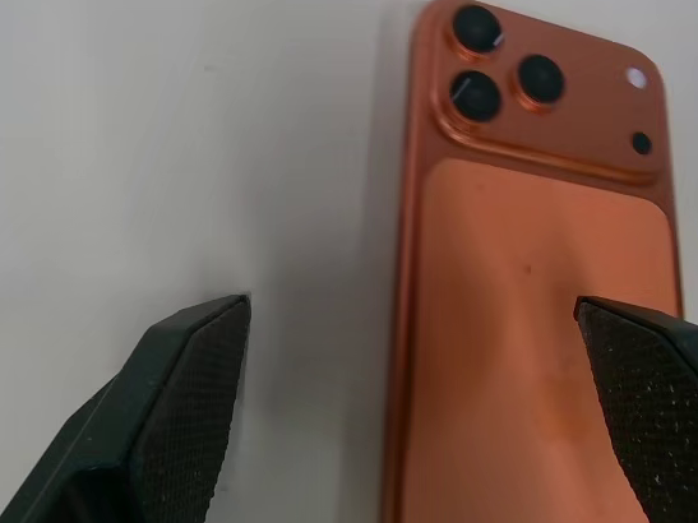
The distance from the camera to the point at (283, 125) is 11.7 cm.
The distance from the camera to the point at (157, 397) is 6.3 cm.
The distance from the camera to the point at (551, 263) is 11.4 cm.
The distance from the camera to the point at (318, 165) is 11.6 cm.
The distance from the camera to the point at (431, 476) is 9.5 cm.
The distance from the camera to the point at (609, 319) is 8.8 cm.
